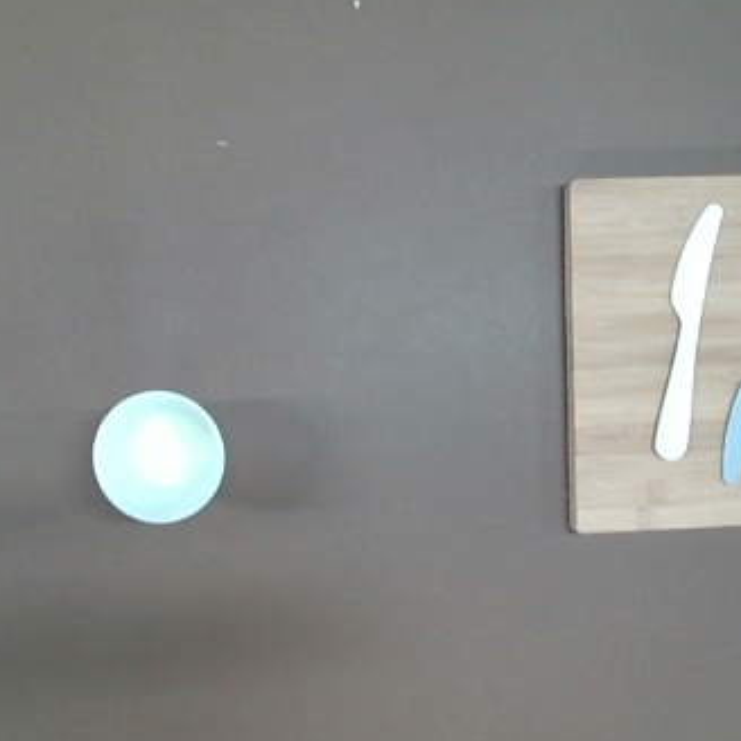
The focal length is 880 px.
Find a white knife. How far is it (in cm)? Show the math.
Location: (692, 269)
Opposite edges: (666, 459), (703, 211)
Size in pixels = √((703 - 666)² + (459 - 211)²) = 251 px
Actual size ≈ 16.8 cm
Distance = focal length × actual size / size in pixels = 880 × 16.8 / 251 = 58.9 cm
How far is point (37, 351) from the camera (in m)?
0.576
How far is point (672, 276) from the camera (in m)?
0.586
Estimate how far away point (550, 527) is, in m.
0.614
